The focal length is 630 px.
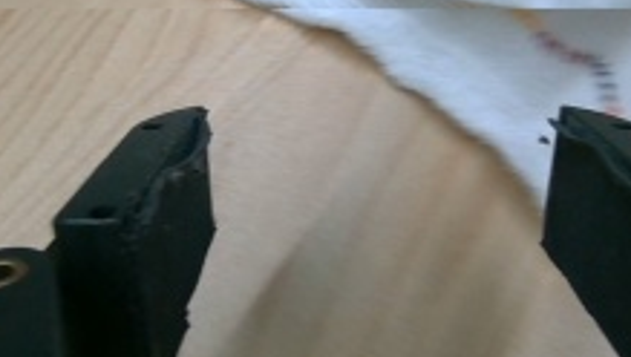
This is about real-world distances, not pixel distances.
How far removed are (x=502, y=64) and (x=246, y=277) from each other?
7.3 cm

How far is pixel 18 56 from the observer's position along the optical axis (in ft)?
0.490

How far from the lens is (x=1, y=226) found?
132 millimetres

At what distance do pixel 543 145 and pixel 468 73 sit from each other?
0.023 m

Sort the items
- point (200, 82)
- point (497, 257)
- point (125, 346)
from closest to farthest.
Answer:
point (125, 346) < point (497, 257) < point (200, 82)

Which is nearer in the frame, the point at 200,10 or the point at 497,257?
the point at 497,257

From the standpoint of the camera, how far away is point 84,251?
2.48 inches

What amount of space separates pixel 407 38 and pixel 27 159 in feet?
0.291

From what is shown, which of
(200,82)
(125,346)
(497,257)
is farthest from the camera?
(200,82)

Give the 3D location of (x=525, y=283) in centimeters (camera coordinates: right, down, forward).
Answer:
(4.1, 2.0, 12.1)

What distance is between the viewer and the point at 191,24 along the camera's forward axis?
15.0 cm

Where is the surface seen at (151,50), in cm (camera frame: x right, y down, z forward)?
(-3.8, -3.0, 14.8)

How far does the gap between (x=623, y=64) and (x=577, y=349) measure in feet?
0.213

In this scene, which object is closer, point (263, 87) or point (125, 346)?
point (125, 346)

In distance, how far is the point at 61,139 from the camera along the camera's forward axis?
140 mm

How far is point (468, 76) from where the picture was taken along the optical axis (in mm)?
139

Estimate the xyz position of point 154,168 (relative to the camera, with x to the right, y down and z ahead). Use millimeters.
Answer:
(-18, -1, 73)

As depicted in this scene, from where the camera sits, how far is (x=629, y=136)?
8.3 centimetres

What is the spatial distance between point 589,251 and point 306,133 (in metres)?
0.068

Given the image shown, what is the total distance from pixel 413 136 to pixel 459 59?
0.022 metres

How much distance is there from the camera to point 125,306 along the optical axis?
6.5cm

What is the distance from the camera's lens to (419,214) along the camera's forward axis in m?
0.128
